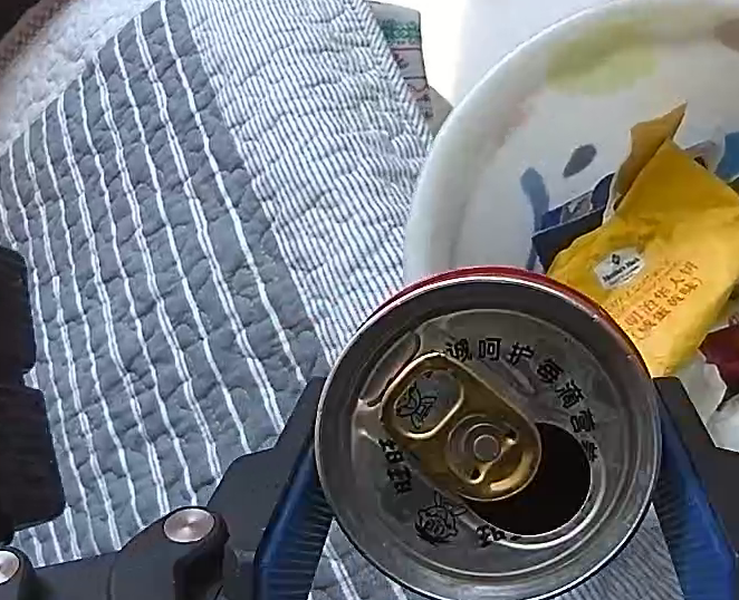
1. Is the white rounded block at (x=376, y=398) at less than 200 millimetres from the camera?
Can't see any white rounded block
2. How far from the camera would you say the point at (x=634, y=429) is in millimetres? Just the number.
93
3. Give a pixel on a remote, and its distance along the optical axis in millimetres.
Remote not visible
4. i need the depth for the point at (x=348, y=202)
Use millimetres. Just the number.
313
